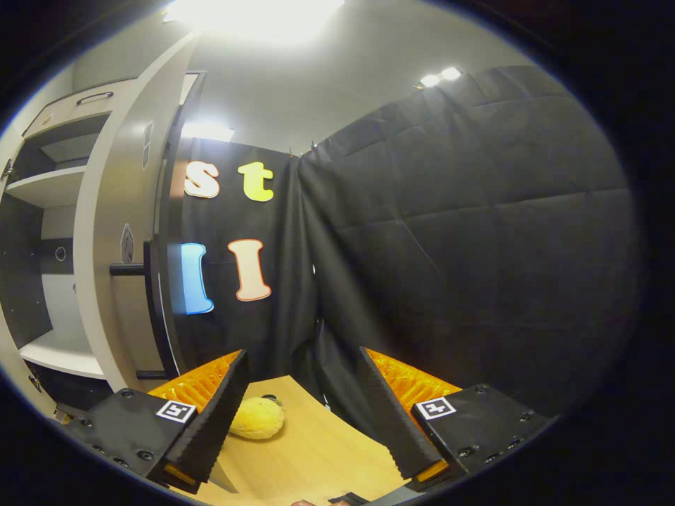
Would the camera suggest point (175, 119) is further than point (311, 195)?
No

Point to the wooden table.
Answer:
(307, 450)

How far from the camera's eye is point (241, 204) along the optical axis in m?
0.930

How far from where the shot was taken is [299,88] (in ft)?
4.168

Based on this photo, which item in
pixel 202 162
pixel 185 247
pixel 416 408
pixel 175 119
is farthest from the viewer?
pixel 202 162

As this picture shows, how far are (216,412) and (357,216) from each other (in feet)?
2.668

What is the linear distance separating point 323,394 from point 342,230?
0.887 metres

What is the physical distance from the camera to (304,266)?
1.024 meters

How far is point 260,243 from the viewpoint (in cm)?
95.6

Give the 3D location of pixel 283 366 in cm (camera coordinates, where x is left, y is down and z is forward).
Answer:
(22.8, 58.7, 87.4)

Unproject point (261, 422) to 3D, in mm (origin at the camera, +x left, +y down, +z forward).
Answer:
(162, 473, 375)

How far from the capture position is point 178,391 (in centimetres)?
6.7

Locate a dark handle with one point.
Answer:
(128, 269)

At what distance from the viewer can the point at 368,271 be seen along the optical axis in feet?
2.593

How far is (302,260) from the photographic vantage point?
1035 mm

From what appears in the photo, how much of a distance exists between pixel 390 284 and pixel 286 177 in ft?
2.872

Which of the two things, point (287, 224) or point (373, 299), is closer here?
point (373, 299)

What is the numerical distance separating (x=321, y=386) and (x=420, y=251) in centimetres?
82.5

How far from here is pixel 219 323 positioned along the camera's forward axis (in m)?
0.732
